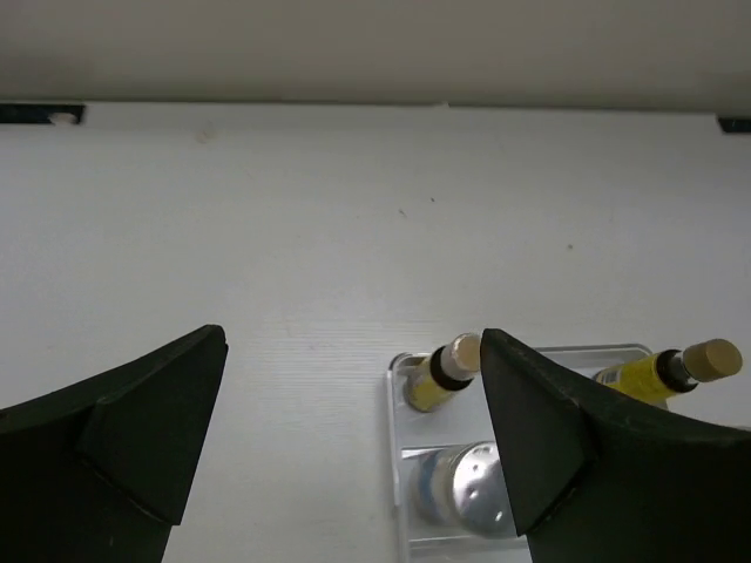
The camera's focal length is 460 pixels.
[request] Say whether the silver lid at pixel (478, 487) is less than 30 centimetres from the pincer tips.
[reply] yes
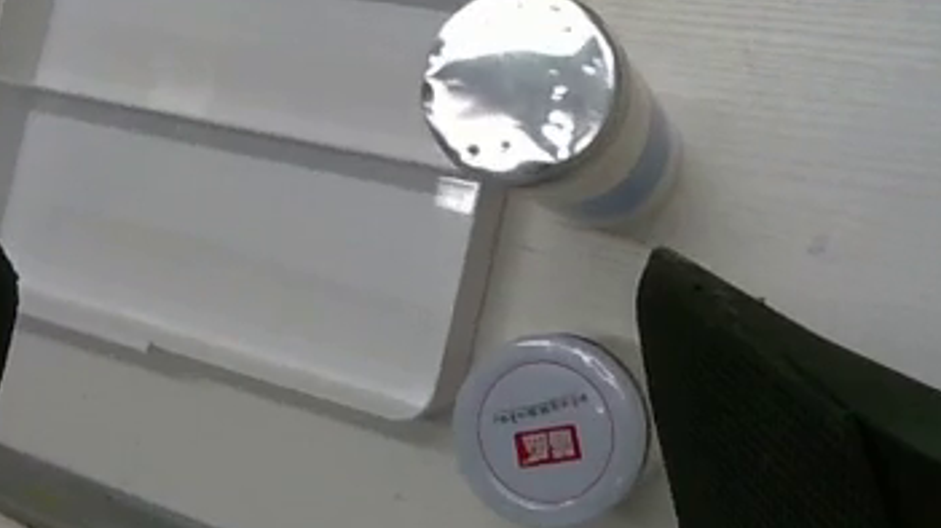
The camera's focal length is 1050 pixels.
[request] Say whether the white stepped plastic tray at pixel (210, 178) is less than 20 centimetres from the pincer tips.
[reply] no
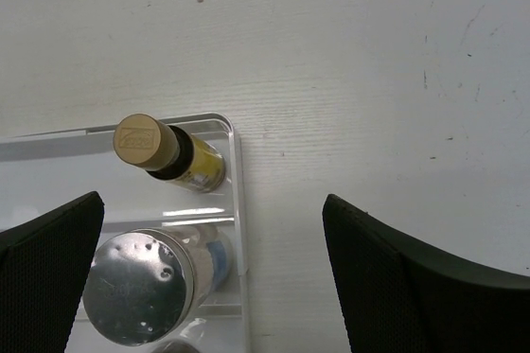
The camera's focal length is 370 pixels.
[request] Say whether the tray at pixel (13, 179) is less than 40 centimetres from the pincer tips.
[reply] yes
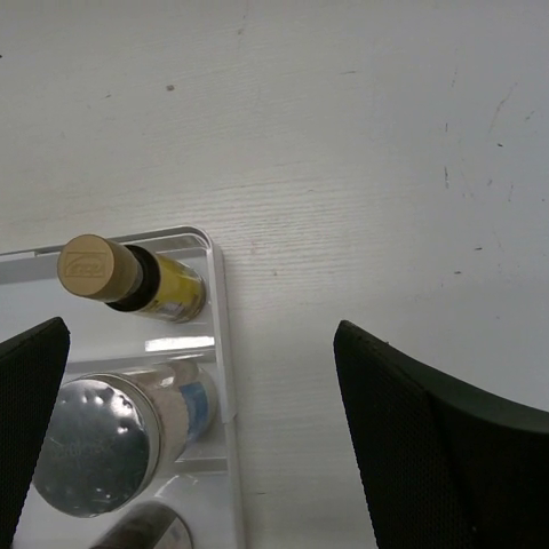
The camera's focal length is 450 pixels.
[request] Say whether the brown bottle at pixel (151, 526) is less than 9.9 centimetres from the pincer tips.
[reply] no
